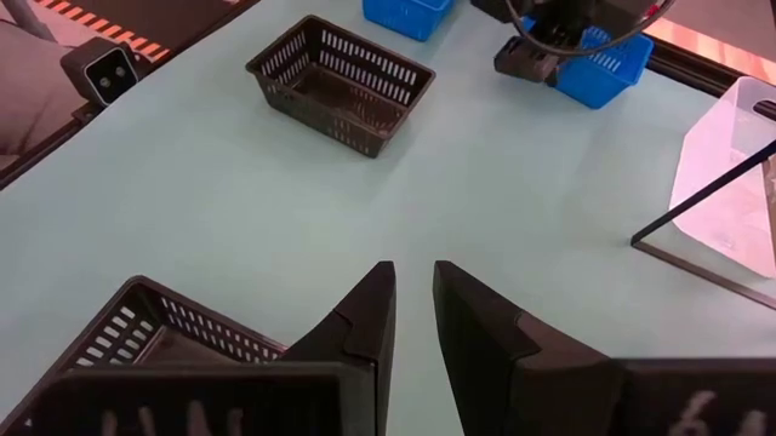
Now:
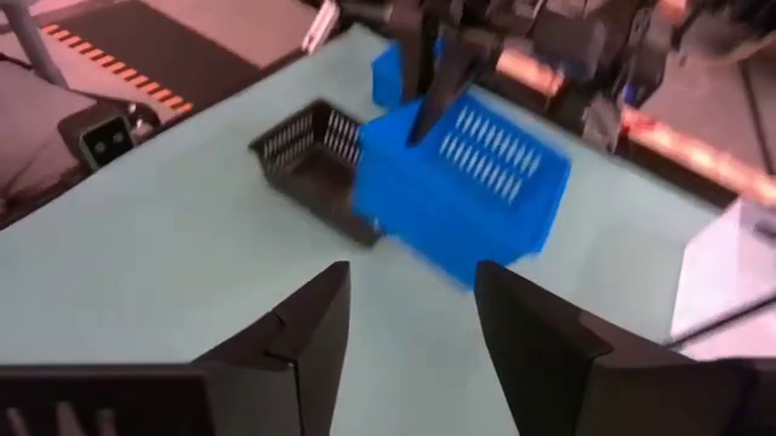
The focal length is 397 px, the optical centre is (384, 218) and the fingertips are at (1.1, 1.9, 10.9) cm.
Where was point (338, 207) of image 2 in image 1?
[343, 119]
